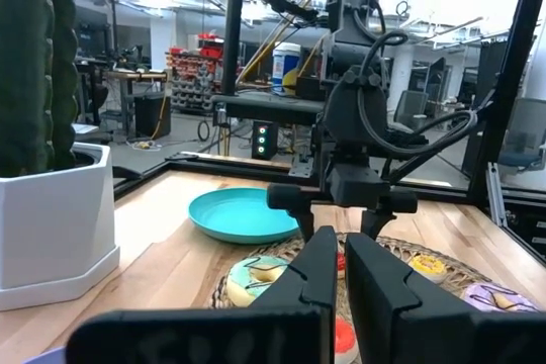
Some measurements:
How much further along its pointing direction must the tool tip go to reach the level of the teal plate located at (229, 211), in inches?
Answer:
13.2 in
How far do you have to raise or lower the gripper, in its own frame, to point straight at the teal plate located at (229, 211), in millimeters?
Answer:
143 mm down
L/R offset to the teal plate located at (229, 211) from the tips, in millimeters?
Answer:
135 mm to the left
